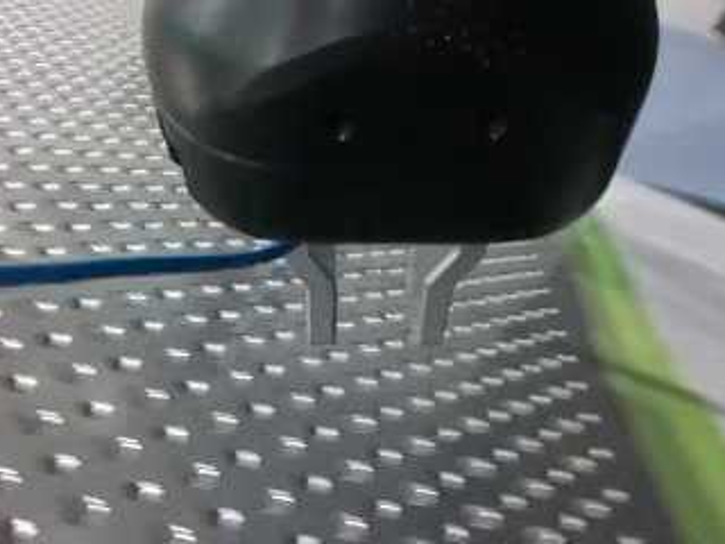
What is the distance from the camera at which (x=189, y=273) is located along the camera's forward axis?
23.9 cm

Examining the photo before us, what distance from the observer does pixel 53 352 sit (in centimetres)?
18.0

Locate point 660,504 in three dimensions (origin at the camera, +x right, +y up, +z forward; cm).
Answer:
(10.0, -7.8, 23.5)

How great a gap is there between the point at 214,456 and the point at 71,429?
3.5cm

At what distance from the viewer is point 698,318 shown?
427 mm

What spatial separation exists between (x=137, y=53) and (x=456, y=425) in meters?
0.326

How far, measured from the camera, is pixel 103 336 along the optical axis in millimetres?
194

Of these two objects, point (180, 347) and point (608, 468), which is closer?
point (180, 347)

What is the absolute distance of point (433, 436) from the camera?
216mm

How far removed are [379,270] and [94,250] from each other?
0.399 feet

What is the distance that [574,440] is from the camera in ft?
0.809

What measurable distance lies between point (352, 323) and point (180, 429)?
0.305 feet

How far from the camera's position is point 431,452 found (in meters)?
0.209

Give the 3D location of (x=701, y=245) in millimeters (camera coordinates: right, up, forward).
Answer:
(283, 21, 596)

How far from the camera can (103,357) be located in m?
0.186

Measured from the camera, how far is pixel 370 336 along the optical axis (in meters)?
0.251

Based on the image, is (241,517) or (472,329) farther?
(472,329)

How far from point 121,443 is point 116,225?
0.356 ft

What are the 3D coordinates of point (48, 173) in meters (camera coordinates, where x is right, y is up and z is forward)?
(-0.120, 0.038, 0.259)

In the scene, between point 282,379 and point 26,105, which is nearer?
point 282,379

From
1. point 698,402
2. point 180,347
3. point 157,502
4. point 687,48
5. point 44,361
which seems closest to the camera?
point 157,502

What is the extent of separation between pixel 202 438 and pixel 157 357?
0.106ft

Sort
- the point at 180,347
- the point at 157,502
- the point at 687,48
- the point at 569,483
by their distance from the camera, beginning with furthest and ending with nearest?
1. the point at 687,48
2. the point at 569,483
3. the point at 180,347
4. the point at 157,502
